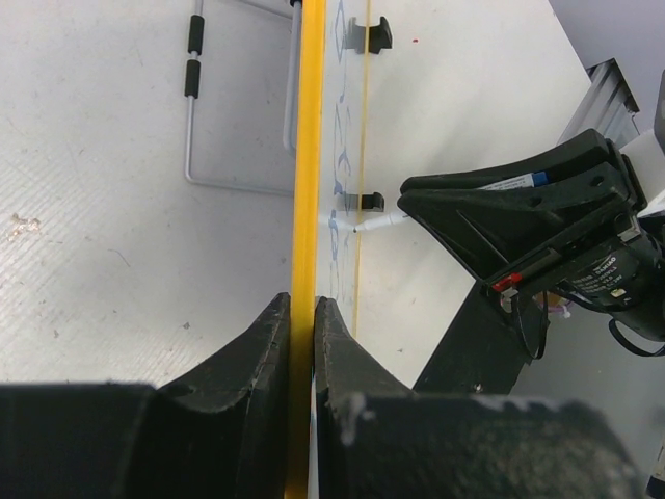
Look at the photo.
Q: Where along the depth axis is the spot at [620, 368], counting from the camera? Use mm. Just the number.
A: 667
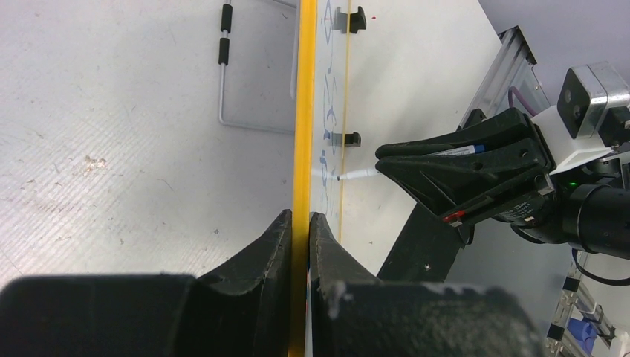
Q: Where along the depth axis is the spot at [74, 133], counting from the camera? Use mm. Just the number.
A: 274
